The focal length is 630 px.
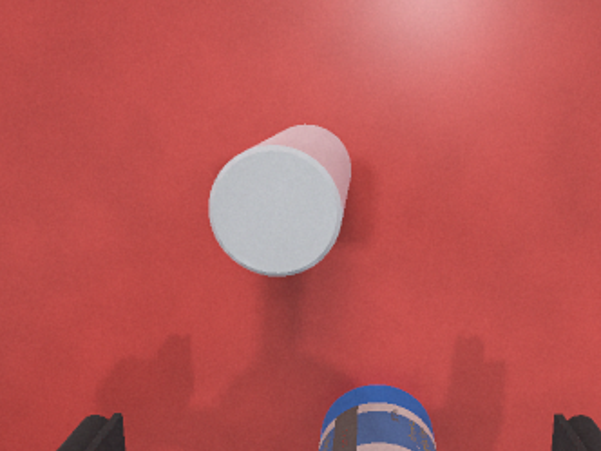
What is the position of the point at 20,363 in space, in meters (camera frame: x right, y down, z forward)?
(-0.110, 0.055, 0.261)

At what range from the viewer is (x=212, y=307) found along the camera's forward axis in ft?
0.813

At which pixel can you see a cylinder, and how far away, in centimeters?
(281, 201), 15.1 centimeters

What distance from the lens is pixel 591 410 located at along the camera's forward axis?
240 millimetres

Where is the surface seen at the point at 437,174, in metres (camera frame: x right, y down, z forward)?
(0.050, -0.018, 0.227)

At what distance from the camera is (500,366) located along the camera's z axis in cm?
24.0

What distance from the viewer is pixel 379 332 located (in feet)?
0.796

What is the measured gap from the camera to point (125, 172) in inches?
9.44

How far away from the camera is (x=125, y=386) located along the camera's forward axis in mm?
259

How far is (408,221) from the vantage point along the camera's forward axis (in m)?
0.232

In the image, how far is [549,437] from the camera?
24.5 centimetres
